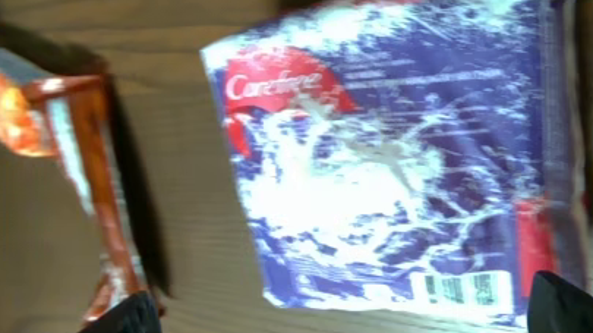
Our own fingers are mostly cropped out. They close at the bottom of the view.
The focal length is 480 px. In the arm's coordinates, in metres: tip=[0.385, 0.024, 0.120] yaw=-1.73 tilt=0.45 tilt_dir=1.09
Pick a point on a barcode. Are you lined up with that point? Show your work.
Barcode: pixel (482, 289)
Where the gripper would land: (419, 200)
Error right in the picture ≈ 0.021 m
Error up in the picture ≈ -0.030 m
Picture right, in the arm's axes = (cos(yaw), sin(yaw)) = (cos(-1.73), sin(-1.73)) = (-0.159, -0.987)
Picture up, in the arm's axes = (-sin(yaw), cos(yaw)) = (0.987, -0.159)
Move = error right × picture right + error up × picture up = 0.021 × (-0.159, -0.987) + (-0.030) × (0.987, -0.159) = (-0.033, -0.016) m
Target = tip + move = (0.385, 0.024) + (-0.033, -0.016) = (0.352, 0.008) m
Distance to move = √((-0.033)² + (-0.016)²) = 0.037 m
Lined up (within 0.02 m)? 0.037 ≥ 0.02, so no
